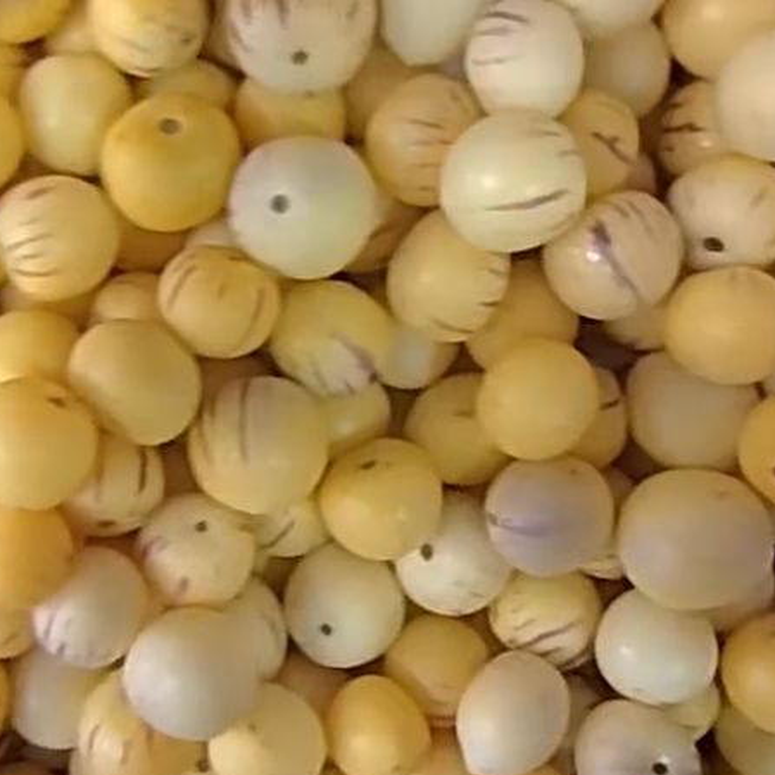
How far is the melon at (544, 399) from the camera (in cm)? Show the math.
Endpoints: (475, 399), (600, 399)
Physical size ≈ 4.9 cm
Apparent size = 600 - 475 = 125 px
Focal length ≈ 1140 px
Distance from the camera = focal length · physical size / apparent size = 1140 · 4.9 / 125 = 44.7 cm
